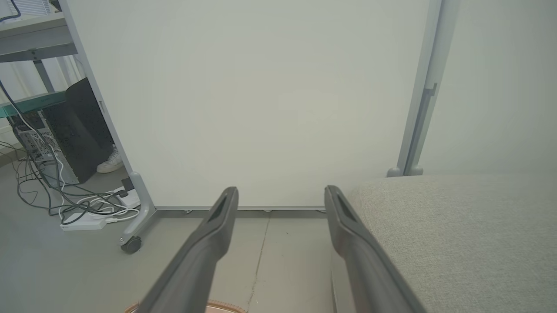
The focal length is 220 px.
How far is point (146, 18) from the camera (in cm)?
56.3
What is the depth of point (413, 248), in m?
0.282
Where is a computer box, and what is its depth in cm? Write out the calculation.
Location: (68, 122)
Edges: (48, 101), (86, 180)
Size in the image = √((86 − 48)² + (180 − 101)²) = 88 px
Real size ≈ 48.2 cm
Distance from the camera = focal length × real size ÷ size in the image = 220 × 48.2 ÷ 88 = 120.5 cm
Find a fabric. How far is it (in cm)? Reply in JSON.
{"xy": [463, 228], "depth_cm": 28.9}
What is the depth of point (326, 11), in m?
0.533
